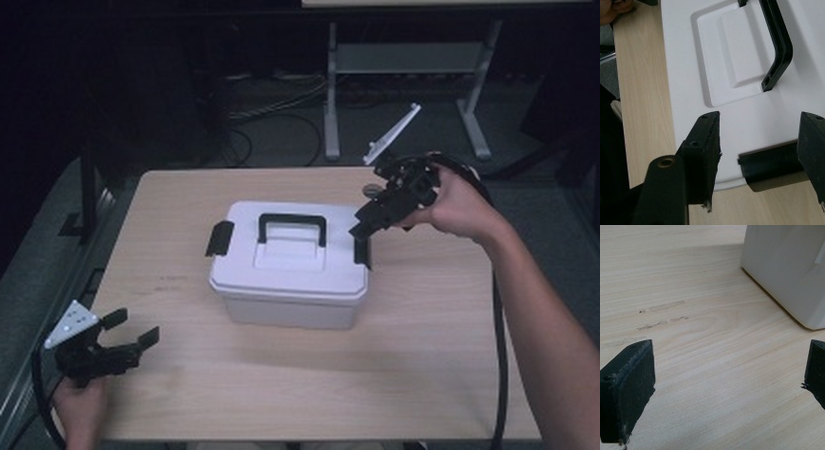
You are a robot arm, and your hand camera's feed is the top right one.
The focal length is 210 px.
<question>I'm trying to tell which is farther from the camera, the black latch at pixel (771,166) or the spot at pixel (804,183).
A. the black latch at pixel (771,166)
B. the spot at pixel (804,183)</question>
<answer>B</answer>
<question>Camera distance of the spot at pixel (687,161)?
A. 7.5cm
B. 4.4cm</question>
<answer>A</answer>
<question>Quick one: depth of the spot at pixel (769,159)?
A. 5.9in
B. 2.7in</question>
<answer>A</answer>
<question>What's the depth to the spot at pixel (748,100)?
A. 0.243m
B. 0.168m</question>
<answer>B</answer>
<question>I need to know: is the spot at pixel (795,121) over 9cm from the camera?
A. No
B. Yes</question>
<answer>B</answer>
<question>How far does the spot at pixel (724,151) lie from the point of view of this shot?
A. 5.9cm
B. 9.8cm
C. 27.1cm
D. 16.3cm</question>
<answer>D</answer>
